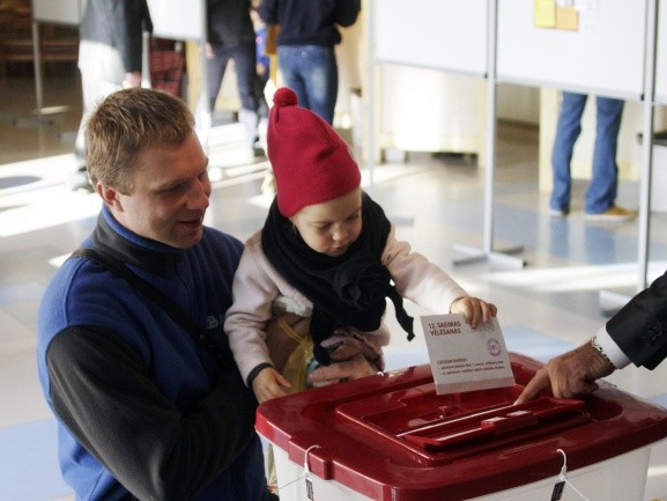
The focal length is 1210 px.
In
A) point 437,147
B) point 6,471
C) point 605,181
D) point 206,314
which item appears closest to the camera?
point 206,314

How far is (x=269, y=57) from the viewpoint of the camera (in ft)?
29.4

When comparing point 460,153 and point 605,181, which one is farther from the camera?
point 460,153

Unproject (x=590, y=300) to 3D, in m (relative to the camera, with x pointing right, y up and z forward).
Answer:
(1.16, -0.22, 5.49)

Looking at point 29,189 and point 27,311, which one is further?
point 29,189

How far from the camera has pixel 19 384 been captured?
14.9 feet

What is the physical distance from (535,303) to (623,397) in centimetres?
364

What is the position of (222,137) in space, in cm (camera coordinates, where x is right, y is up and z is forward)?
(-93, 95, 1022)

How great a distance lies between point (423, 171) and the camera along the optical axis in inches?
338

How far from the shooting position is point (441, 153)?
9201 millimetres

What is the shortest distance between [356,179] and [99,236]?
47cm

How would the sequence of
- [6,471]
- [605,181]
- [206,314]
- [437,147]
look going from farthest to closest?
[437,147] → [605,181] → [6,471] → [206,314]

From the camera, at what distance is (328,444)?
5.44 ft

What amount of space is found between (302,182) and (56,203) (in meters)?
5.84

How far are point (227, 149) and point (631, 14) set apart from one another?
4.87 metres

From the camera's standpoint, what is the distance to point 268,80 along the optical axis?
914 cm

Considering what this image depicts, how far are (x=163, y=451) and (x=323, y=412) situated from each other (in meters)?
0.27

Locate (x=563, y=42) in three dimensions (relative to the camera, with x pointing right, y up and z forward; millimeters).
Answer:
(1063, 962, 5607)

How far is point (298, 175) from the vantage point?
84.3 inches

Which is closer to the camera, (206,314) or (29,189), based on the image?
(206,314)

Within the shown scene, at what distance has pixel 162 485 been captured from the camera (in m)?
1.88

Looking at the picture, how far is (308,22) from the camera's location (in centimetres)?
755

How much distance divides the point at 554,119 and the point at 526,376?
5.93m
